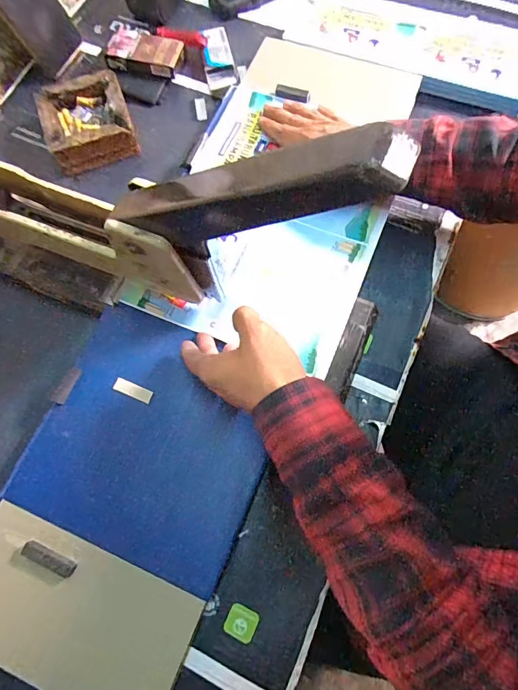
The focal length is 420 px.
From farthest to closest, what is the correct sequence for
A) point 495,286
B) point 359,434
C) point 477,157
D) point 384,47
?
1. point 495,286
2. point 384,47
3. point 477,157
4. point 359,434

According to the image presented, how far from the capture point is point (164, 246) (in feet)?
0.992

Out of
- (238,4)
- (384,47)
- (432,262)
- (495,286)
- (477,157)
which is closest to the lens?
(477,157)

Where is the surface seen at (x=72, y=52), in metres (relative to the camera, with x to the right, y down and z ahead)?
(-0.252, -0.396, 0.566)

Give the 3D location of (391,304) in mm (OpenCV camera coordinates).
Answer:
(141, -43, 445)

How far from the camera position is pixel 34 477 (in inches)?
14.95

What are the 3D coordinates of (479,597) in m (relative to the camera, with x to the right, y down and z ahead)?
(0.125, 0.144, 0.237)

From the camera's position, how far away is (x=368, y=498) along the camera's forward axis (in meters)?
0.243

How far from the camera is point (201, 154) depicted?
0.477m

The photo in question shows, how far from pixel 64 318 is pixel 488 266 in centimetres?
105.3

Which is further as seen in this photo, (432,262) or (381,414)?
(432,262)

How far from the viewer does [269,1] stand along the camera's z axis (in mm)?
578

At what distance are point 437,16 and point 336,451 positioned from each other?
59.7 centimetres

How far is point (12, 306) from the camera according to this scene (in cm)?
45.9

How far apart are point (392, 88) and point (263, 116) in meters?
0.171

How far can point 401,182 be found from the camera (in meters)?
0.166

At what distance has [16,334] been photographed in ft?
1.497

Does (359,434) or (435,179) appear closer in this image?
(359,434)

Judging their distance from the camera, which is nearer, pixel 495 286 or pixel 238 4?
pixel 238 4

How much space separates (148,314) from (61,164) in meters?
0.226

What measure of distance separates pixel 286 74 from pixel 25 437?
0.515 meters

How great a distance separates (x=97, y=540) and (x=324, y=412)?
0.792ft

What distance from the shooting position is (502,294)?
1.172 meters
